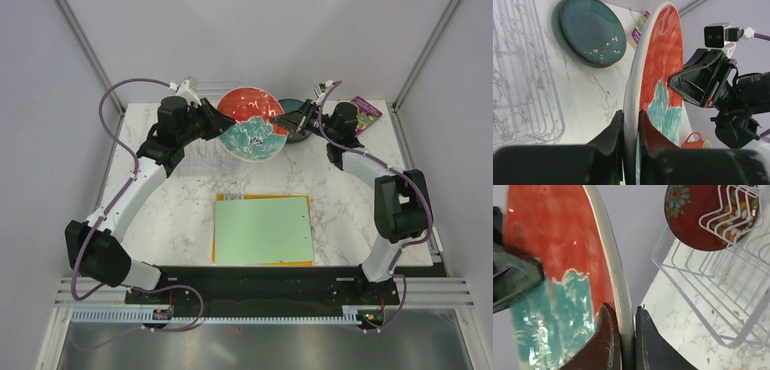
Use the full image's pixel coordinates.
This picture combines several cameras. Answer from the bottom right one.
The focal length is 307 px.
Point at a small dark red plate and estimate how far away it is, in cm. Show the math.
Location: (701, 200)
Opposite edges: (664, 202), (759, 202)
Span in pixels = 759 - 664 = 95 px
Real span: about 15.9 cm
Distance from the camera = focal length * real span / span in pixels = 307 * 15.9 / 95 = 51.4 cm
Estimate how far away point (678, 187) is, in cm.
51.5
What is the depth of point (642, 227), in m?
0.819
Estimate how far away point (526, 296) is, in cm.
26.3
